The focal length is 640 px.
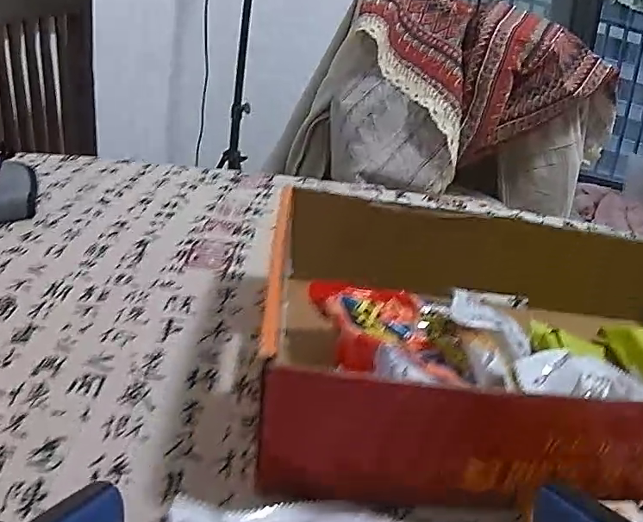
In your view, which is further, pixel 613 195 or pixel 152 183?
pixel 613 195

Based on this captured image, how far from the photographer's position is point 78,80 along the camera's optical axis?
1.094 m

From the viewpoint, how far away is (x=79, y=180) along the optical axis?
627 mm

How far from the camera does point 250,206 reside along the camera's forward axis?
612 mm

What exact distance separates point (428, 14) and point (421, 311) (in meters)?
0.977

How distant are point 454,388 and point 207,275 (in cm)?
26.4

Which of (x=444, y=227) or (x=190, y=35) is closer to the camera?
(x=444, y=227)

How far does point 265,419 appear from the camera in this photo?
248 mm

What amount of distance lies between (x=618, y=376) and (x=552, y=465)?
0.097 metres

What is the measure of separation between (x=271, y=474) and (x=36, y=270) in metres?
0.270

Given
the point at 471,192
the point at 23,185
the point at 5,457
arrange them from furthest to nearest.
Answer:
the point at 471,192 → the point at 23,185 → the point at 5,457

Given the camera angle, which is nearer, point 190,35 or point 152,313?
point 152,313

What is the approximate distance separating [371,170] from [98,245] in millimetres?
701

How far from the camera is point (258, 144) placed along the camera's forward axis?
6.039 ft

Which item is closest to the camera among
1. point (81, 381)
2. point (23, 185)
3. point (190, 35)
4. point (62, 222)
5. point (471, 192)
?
point (81, 381)

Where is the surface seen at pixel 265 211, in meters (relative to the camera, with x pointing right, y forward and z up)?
(-0.053, 0.605, 0.047)

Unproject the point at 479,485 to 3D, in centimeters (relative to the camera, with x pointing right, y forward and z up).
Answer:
(7.0, 26.4, -9.7)

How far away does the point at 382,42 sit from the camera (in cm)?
116.0

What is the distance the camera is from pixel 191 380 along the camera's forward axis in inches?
13.46

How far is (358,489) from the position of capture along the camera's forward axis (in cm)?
26.5

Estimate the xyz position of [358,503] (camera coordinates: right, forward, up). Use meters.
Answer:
(0.016, 0.270, -0.106)

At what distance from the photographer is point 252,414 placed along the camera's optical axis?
1.057ft

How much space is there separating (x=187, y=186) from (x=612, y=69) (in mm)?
914
